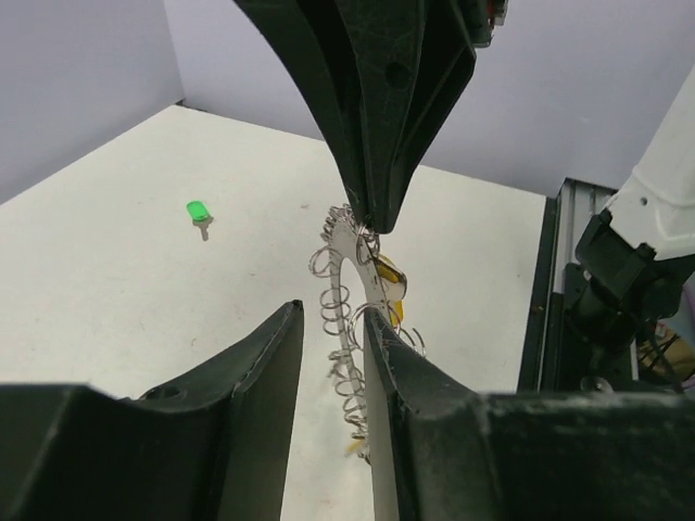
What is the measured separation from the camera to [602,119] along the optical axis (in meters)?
0.597

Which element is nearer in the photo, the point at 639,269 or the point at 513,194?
the point at 639,269

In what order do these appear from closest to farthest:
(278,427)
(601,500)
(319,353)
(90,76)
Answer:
(601,500)
(278,427)
(319,353)
(90,76)

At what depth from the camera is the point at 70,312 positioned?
1.503 ft

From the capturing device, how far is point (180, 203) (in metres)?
0.602

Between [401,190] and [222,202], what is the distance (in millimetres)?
475

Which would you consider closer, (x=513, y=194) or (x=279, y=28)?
(x=279, y=28)

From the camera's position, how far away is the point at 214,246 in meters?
0.540

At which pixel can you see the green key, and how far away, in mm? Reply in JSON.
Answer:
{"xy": [198, 211], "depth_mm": 584}

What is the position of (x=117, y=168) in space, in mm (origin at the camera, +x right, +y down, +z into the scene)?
(-354, -151, 660)

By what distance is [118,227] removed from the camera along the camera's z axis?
56.1cm

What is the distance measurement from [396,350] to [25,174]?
0.724 meters

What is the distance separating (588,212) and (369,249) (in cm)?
56.5

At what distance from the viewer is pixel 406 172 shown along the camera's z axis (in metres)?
0.176

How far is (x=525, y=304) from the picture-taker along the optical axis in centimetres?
48.9

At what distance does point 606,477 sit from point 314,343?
1.377 feet

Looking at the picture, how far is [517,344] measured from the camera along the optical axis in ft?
1.472

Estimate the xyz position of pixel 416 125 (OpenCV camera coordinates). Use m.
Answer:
(0.026, -0.052, 0.158)
